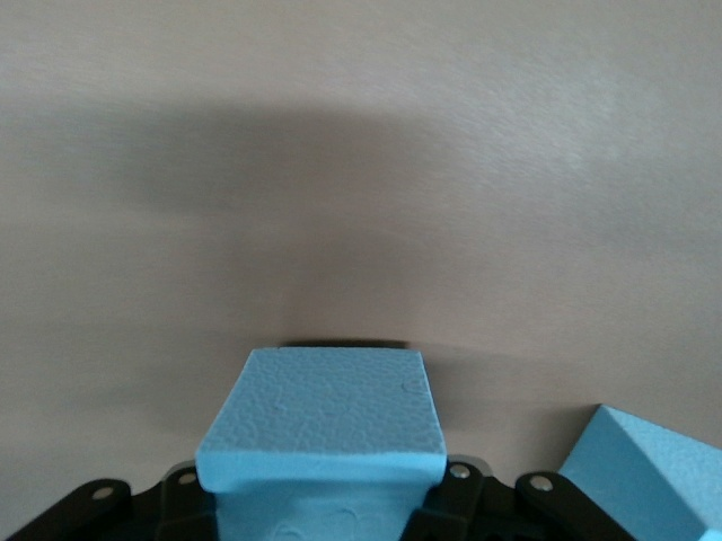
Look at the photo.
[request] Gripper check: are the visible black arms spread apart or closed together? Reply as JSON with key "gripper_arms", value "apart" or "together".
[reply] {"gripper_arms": "apart"}
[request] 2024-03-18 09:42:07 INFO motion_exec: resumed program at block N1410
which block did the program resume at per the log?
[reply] The program resumed at block N1410.
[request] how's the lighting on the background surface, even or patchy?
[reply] Patchy, with soft shadows
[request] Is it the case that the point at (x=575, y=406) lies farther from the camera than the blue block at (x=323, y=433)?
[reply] yes
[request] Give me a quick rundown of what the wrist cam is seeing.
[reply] Two blue blocks sit near the bottom of the frame, one around the middle and one in the right corner. Black gripper parts with silver screw heads or pins show on both sides of the middle one. The rest is a plain grey-beige surface with soft shadows.
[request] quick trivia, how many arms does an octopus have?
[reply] Eight
